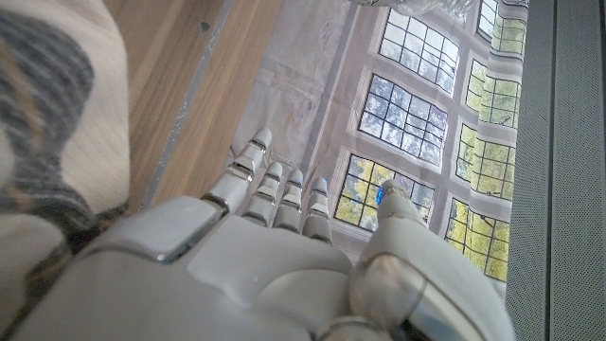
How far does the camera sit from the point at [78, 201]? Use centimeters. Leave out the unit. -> 11.0
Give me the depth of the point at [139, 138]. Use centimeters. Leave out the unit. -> 18.6
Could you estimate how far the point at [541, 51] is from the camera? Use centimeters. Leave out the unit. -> 114.5
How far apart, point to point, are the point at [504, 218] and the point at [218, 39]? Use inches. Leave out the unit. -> 34.6
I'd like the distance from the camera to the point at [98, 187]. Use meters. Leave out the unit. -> 0.129
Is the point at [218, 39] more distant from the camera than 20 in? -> No
